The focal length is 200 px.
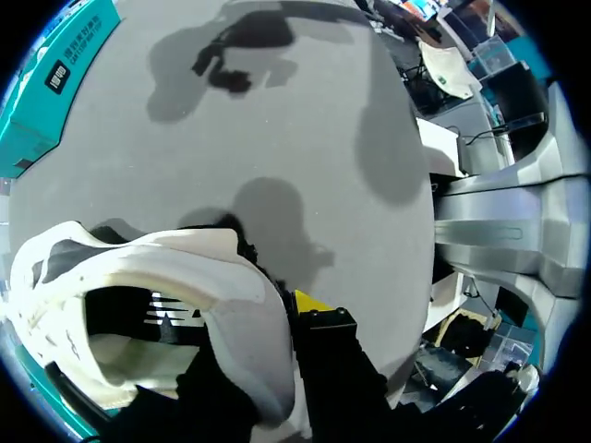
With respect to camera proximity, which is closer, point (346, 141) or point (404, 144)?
point (346, 141)

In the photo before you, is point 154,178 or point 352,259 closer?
point 154,178

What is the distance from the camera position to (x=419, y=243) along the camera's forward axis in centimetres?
24.7

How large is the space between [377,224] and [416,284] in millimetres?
133

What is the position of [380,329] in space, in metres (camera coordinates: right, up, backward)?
(0.136, -0.162, -0.233)

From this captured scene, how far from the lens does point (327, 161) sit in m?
0.214

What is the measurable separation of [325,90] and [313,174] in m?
0.123

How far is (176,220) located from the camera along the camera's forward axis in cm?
17.9

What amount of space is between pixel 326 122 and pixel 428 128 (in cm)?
62.6

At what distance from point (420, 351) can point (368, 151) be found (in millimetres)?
1140

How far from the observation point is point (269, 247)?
200 mm

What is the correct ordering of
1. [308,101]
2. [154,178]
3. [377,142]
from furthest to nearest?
[377,142] → [308,101] → [154,178]

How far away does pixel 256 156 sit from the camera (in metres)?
0.197

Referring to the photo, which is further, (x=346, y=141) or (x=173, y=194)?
(x=346, y=141)

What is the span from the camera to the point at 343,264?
0.716ft

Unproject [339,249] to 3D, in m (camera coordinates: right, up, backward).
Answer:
(0.058, -0.033, -0.217)

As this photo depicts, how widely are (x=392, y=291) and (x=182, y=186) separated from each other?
29.7cm

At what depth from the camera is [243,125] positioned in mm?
194

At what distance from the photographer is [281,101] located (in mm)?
202

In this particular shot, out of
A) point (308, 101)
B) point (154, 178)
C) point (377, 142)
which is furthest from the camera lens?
point (377, 142)

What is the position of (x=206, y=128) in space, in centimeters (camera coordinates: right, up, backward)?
(-9.1, 10.1, -18.5)

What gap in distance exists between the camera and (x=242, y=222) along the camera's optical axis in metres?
0.195

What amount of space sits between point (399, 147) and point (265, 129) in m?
0.192
